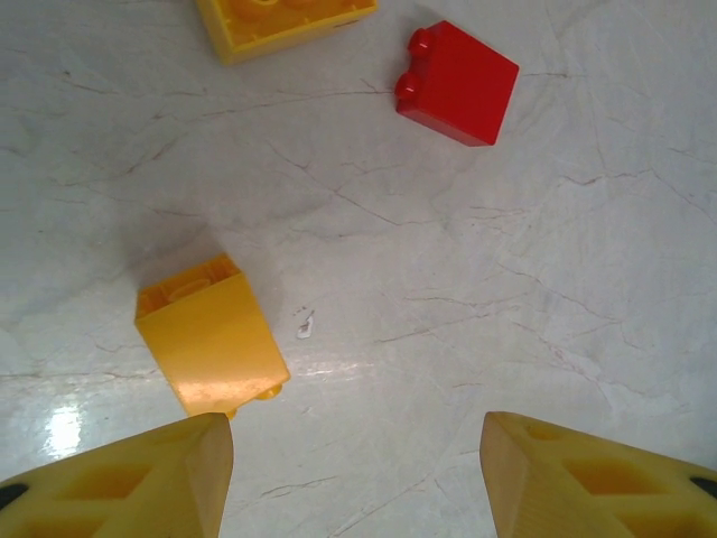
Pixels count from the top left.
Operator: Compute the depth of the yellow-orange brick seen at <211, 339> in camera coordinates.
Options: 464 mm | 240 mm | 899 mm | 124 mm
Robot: 124 mm
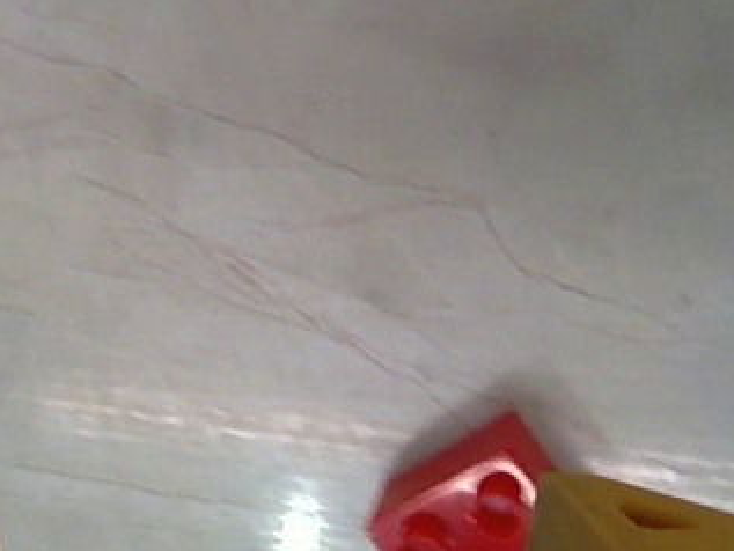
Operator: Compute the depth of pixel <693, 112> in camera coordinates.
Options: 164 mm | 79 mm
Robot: 164 mm
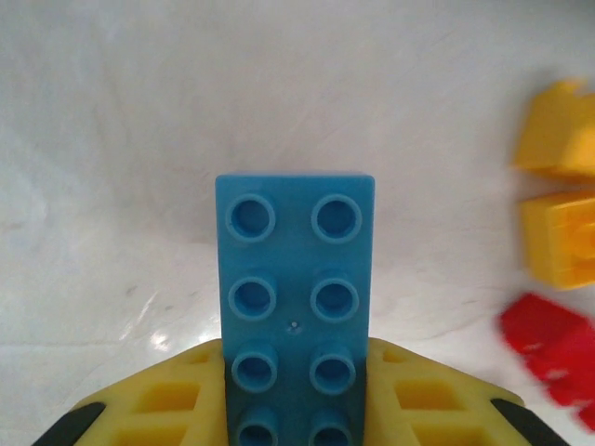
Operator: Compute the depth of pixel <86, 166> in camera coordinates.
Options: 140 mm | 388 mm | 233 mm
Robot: 140 mm
